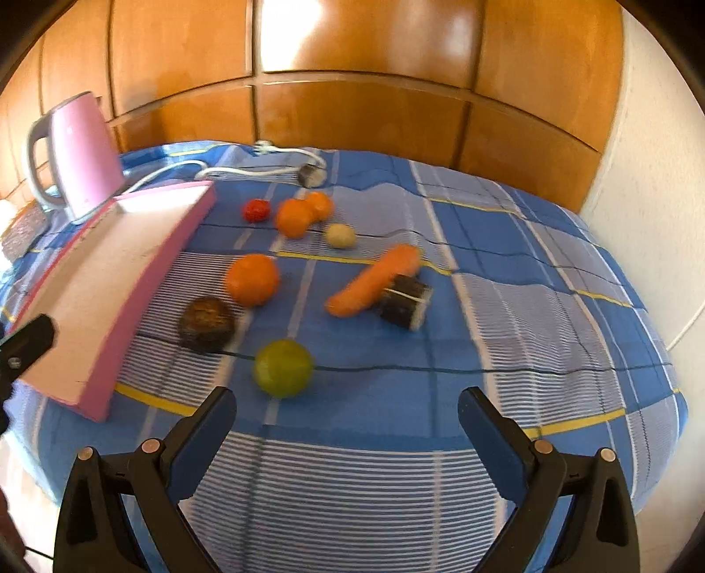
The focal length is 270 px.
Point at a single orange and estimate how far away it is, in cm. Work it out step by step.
Position in the image: (251, 279)
Edge pixels: (232, 300), (273, 259)
Span in the image = √((273 - 232)² + (300 - 259)²) = 58 px
Actual span ≈ 4.1 cm
Distance from the camera = focal length · actual span / span in the image = 270 · 4.1 / 58 = 19.1 cm
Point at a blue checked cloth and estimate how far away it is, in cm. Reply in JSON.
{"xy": [396, 463], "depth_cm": 12.7}
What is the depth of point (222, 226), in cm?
27.1
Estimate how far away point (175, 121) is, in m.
0.377
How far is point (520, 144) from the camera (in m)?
0.388
